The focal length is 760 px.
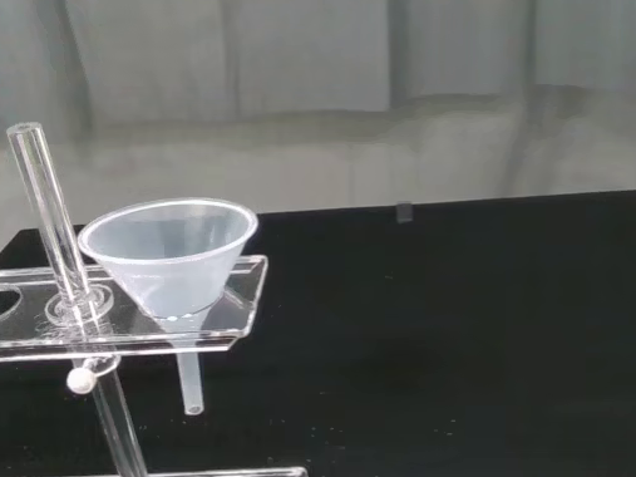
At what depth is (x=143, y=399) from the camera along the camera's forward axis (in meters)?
0.63

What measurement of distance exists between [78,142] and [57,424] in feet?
2.29

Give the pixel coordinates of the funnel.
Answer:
[172, 255]

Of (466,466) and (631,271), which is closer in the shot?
(466,466)

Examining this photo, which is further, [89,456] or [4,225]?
[4,225]

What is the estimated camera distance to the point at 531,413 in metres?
0.57

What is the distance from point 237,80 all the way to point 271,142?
115 millimetres

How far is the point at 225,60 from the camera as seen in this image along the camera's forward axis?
115.2 centimetres

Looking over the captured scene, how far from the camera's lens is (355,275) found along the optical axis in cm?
76.6

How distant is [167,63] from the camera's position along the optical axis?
3.795ft

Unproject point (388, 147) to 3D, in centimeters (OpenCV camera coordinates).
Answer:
(11.4, -14.8, 123.4)

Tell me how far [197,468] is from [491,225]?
42.1 centimetres

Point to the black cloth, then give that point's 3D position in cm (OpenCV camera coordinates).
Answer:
(508, 339), at (16.2, 8.6, 64.9)

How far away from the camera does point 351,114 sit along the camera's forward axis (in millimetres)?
1203

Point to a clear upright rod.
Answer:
(50, 226)

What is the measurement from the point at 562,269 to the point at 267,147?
617 millimetres

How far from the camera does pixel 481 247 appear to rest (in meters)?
0.79

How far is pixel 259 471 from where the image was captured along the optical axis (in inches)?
21.51

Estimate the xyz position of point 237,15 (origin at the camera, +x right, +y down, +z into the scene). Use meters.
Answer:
(-0.116, -0.325, 1.120)

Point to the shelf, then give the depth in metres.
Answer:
(95, 319), 0.403 metres

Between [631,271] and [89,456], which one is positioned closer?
[89,456]
